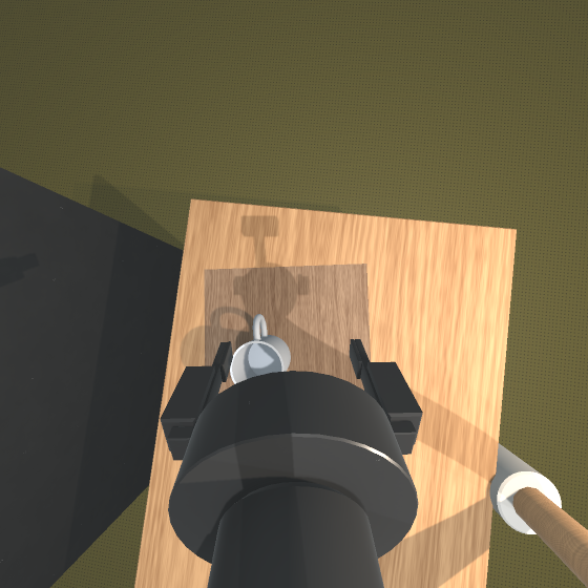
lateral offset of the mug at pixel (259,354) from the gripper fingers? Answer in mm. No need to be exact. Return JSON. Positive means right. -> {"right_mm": -51}
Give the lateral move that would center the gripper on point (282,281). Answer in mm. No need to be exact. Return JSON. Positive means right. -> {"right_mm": -11}
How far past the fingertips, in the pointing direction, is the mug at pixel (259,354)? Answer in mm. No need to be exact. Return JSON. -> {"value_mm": 251}
